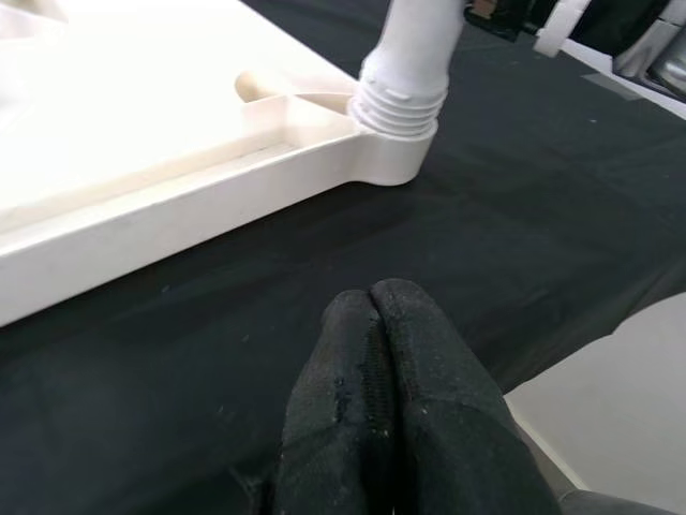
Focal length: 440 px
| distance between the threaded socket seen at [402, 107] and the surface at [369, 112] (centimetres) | 2.0 |
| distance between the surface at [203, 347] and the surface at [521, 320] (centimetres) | 16.9 |
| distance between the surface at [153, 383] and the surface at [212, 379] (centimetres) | 2.4 |
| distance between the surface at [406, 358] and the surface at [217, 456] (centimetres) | 13.0 |
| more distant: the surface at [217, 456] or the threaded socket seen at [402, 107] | threaded socket seen at [402, 107] |
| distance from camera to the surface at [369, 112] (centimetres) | 25.0 |
